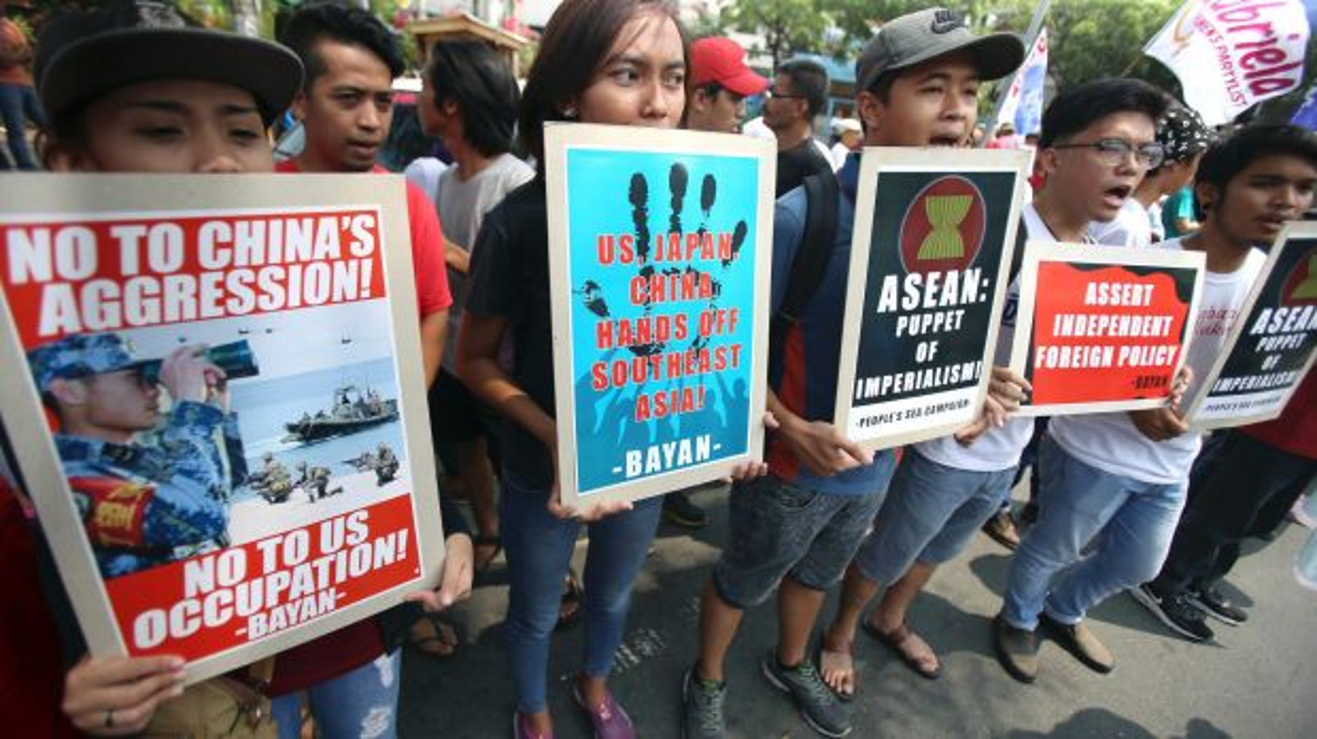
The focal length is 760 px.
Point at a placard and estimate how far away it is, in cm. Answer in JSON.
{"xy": [655, 304], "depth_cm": 122.1}
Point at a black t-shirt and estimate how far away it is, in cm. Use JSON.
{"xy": [523, 313], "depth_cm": 139.5}
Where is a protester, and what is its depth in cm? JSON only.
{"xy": [1114, 447], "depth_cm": 197.0}
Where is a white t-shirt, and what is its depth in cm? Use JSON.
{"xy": [1016, 425], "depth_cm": 181.8}
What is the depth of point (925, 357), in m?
1.446
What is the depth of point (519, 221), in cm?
131.3
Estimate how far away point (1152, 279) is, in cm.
169.5
